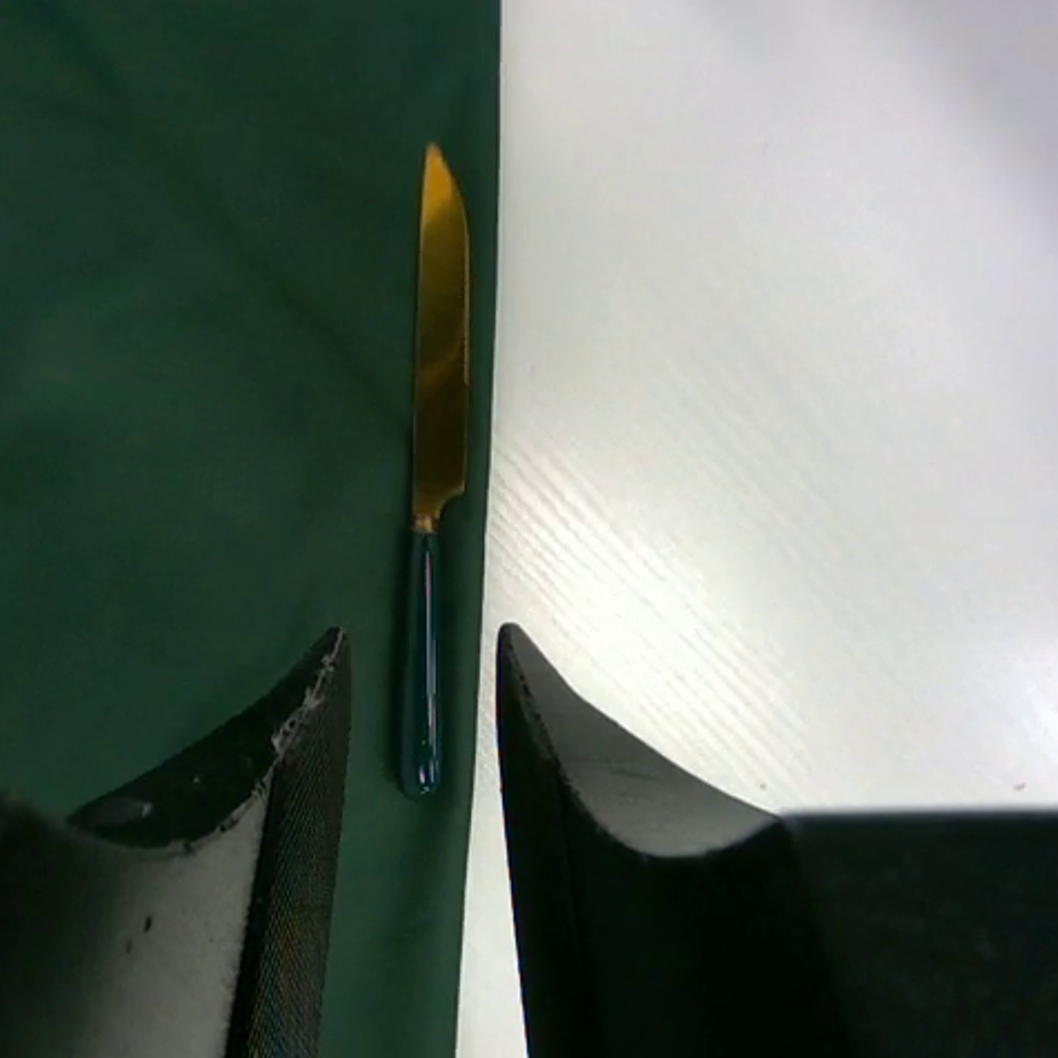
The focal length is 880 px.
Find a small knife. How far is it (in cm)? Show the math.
Position in the image: (441, 385)
Opposite edges: (424, 795), (451, 173)
Size in pixels = sqrt((451 - 424)^2 + (795 - 173)^2) = 623 px
True size ≈ 18.3 cm
Depth = focal length * true size / size in pixels = 880 * 18.3 / 623 = 25.8 cm
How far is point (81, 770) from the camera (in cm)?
24.6
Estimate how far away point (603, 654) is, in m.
0.270
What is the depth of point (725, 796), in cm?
8.4
